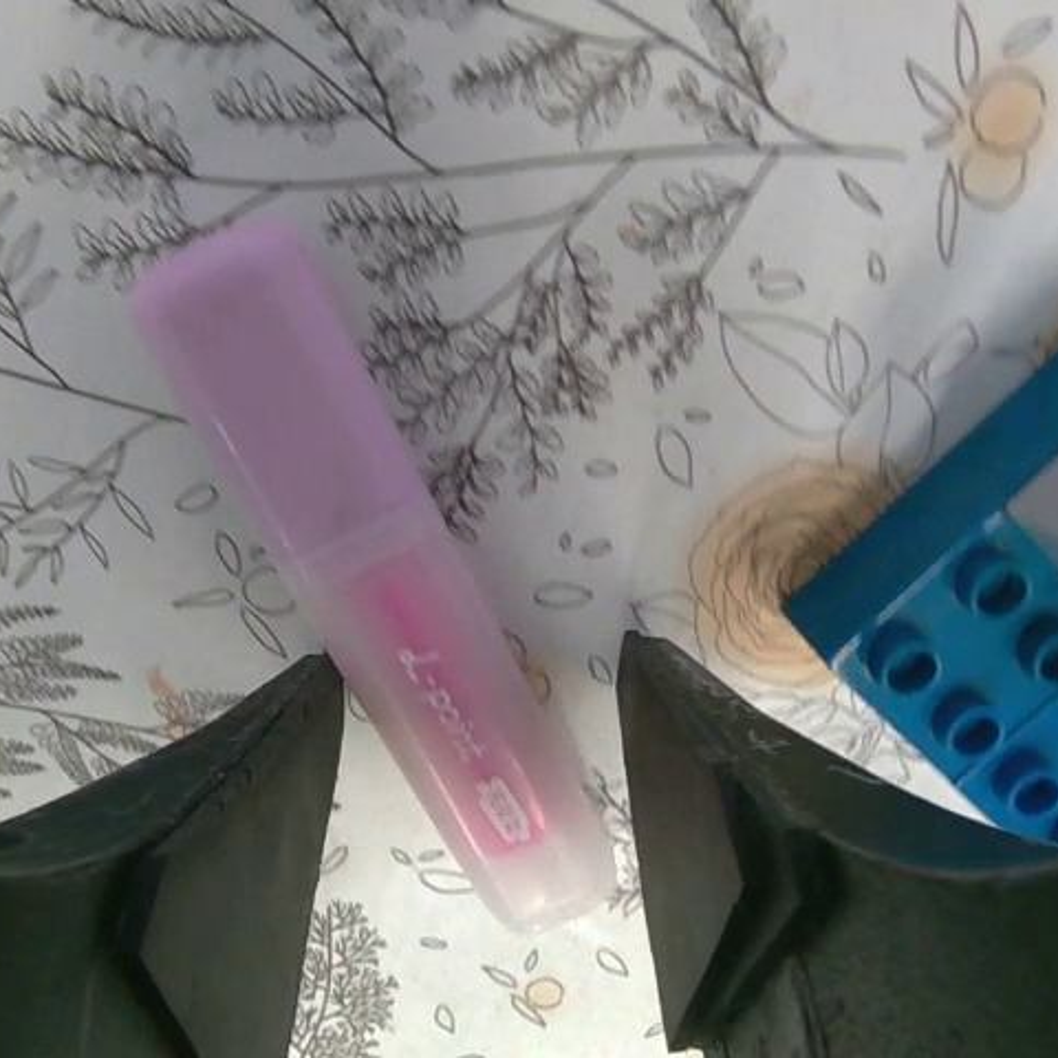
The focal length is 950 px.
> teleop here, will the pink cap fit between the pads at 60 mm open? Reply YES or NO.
YES
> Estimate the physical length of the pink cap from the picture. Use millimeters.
45 mm
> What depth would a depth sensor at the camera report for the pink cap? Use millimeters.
125 mm
